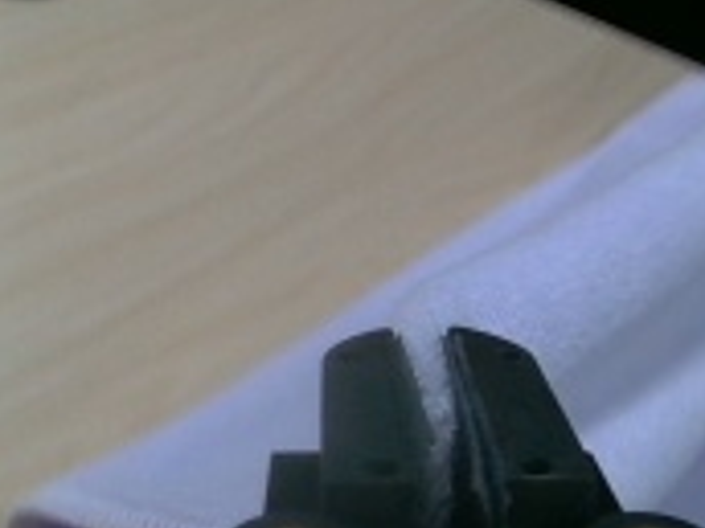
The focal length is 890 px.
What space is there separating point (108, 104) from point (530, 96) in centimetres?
21.6

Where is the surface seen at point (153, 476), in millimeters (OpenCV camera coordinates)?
(-54, 57, 234)

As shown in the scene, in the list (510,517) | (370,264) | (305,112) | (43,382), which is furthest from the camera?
(305,112)

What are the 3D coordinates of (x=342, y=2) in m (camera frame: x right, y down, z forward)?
(-0.006, -0.149, 0.524)

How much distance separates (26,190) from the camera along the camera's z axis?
33.2 centimetres

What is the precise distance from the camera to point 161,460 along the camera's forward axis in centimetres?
24.1

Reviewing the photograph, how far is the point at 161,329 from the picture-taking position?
0.288 m

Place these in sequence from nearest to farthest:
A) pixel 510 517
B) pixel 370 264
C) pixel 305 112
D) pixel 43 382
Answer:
pixel 510 517, pixel 43 382, pixel 370 264, pixel 305 112

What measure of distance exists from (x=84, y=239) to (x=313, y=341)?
93mm

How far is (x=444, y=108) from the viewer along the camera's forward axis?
1.461 feet

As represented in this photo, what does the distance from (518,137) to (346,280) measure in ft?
0.507

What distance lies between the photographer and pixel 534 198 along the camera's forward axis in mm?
391

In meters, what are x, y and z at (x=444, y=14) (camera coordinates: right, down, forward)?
(0.054, -0.145, 0.537)

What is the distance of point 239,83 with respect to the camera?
42.7cm

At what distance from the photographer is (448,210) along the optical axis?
37.4 centimetres

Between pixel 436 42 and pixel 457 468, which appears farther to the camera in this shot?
pixel 436 42

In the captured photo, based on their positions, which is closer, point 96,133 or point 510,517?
point 510,517

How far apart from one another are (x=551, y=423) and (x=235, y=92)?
35.5cm

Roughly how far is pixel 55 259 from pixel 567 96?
0.961 ft

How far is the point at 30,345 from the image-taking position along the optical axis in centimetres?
27.1

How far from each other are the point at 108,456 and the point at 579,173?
263 mm

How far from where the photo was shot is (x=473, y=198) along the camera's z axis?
1.263ft

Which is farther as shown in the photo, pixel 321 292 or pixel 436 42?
pixel 436 42
